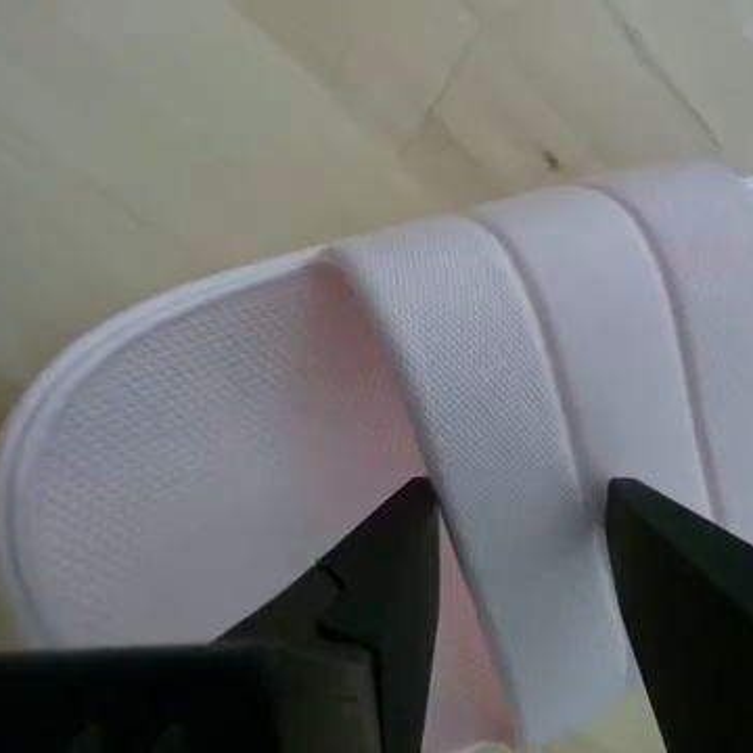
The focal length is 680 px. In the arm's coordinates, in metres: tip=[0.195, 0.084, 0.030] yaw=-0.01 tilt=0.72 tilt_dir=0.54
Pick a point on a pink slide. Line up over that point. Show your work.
Pink slide: at (415, 398)
Going straight down, the gripper lands at: (525, 501)
Error right in the picture ≈ -0.020 m
Error up in the picture ≈ 0.017 m
Picture right, in the arm's axes = (cos(yaw), sin(yaw)) = (cos(-0.01), sin(-0.01)) = (1.000, -0.010)
Picture up, in the arm's axes = (-sin(yaw), cos(yaw)) = (0.010, 1.000)
Move = error right · picture right + error up · picture up = -0.020 · (1.000, -0.010) + 0.017 · (0.010, 1.000) = (-0.020, 0.017) m
Target = tip + move = (0.195, 0.084) + (-0.020, 0.017) = (0.175, 0.101) m
Length of the move = √((-0.020)² + 0.017²) = 0.026 m
Lined up before the move (within 0.02 m)? 0.026 ≥ 0.02, so no
